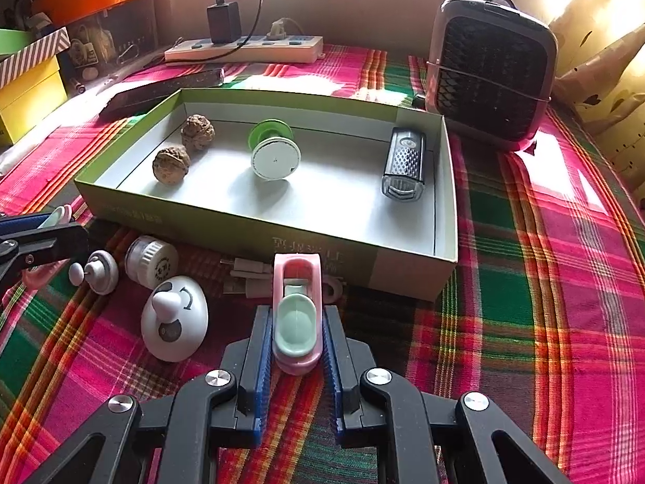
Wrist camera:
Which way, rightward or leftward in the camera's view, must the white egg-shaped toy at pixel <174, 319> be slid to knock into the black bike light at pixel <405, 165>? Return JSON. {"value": "rightward"}
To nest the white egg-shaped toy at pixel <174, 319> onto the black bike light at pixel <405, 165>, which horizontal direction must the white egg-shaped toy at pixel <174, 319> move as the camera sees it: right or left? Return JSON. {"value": "right"}
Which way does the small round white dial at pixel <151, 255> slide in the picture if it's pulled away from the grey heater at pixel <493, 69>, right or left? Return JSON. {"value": "left"}
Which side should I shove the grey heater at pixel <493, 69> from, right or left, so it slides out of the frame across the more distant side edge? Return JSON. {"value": "right"}
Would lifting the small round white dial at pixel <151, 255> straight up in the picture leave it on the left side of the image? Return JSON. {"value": "yes"}
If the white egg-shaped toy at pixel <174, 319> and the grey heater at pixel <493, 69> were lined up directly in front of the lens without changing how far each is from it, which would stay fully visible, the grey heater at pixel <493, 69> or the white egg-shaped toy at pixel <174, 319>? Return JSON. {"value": "the white egg-shaped toy"}
